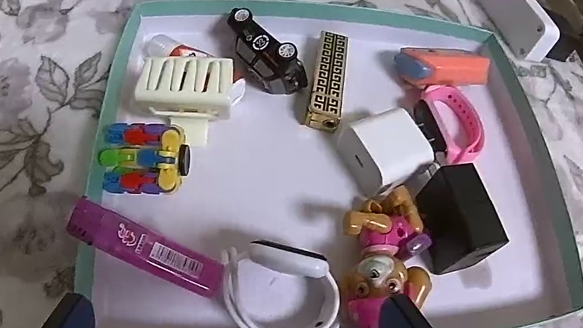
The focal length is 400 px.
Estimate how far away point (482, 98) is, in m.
0.262
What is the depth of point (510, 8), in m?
0.285
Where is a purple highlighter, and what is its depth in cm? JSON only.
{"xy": [144, 253], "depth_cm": 18.0}
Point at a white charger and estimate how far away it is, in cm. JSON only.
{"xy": [384, 146], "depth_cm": 20.6}
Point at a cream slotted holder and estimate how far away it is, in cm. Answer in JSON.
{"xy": [183, 83], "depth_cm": 20.0}
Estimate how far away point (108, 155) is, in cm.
19.7
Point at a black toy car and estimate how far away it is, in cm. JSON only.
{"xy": [267, 50], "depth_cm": 23.3}
